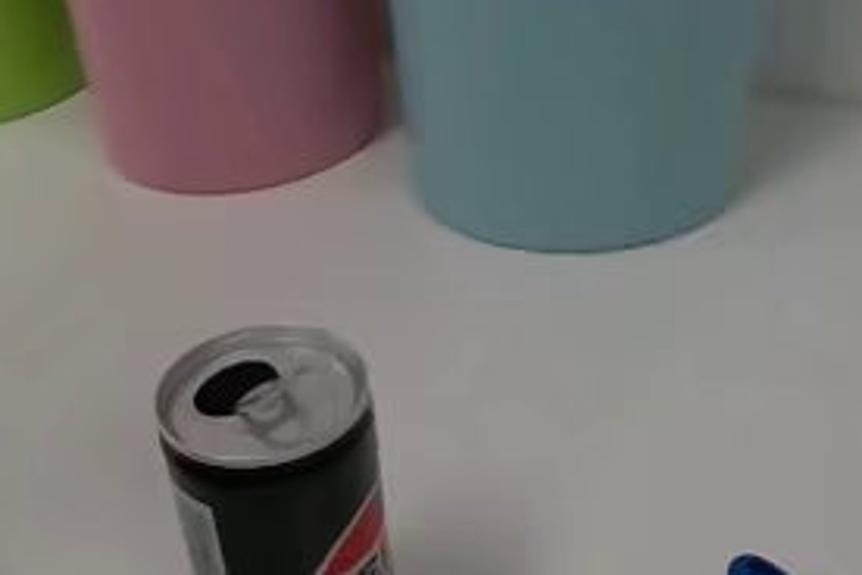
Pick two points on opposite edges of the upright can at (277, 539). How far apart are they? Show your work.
Physical size ~ 5.0 cm
Endpoints: (184, 555), (384, 522)
Size in the image = sqrt((384 - 184)**2 + (555 - 522)**2) = 203 px
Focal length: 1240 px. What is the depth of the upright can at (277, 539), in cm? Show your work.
Distance = focal length * physical size / size in the image = 1240 * 5.0 / 203 = 30.5 cm
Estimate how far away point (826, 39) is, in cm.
57.5
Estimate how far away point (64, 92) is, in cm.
71.5
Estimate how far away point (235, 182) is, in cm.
59.3
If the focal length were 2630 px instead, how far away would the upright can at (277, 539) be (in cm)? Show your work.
Distance = focal length * physical size / size in the image = 2630 * 5.0 / 203 = 64.8 cm
